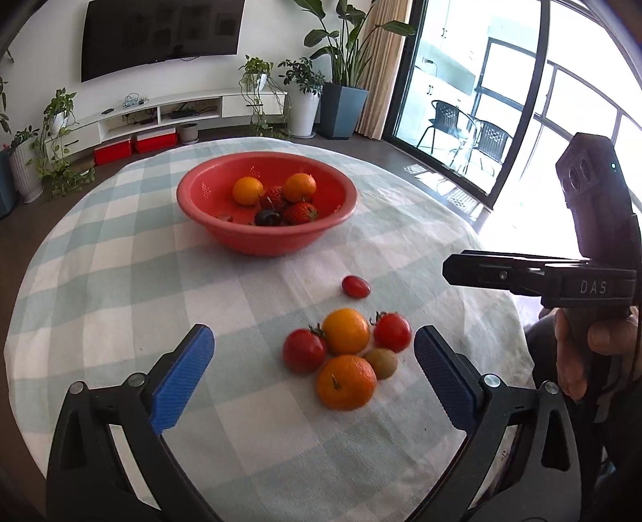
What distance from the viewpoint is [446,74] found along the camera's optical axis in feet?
5.959

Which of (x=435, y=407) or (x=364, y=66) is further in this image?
(x=364, y=66)

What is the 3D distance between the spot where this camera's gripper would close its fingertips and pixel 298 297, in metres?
0.092

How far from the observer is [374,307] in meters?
0.226

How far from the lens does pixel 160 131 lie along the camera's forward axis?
1.489 m

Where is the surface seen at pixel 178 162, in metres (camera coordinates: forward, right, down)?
(0.396, -0.254, -0.180)

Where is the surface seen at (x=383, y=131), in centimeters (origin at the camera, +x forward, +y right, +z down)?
(246.1, 79.7, -142.1)

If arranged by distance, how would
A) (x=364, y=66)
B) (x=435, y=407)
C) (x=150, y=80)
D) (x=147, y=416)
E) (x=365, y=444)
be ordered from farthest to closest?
(x=364, y=66) > (x=150, y=80) > (x=435, y=407) > (x=365, y=444) > (x=147, y=416)

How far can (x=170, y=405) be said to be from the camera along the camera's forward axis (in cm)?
6.2

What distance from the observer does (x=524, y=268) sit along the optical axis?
9.6cm

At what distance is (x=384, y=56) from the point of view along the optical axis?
5.827ft

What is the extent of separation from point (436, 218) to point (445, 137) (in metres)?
2.400

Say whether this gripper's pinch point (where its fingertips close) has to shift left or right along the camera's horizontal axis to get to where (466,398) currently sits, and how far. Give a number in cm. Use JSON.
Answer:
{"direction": "right", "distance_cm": 5.0}

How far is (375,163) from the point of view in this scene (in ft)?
6.164

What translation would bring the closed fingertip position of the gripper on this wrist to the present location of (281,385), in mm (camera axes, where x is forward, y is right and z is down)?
(30, -22, 57)

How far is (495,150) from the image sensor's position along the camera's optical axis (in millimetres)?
1672

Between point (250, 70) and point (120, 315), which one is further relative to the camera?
point (250, 70)

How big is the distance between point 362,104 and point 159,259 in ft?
7.809

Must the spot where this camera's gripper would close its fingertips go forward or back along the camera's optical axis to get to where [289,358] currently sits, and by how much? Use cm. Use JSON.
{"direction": "forward", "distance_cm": 3.0}

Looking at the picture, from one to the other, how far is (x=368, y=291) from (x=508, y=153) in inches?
83.46

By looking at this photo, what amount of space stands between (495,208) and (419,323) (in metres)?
2.159

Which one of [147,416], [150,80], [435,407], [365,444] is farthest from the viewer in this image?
[150,80]

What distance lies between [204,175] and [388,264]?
24.3cm

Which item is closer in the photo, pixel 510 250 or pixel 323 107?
pixel 510 250

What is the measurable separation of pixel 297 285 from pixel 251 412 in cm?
12.3

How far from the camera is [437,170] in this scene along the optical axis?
2.084 meters

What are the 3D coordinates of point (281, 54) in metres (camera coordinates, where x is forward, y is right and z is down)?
(1.648, -0.282, -1.805)
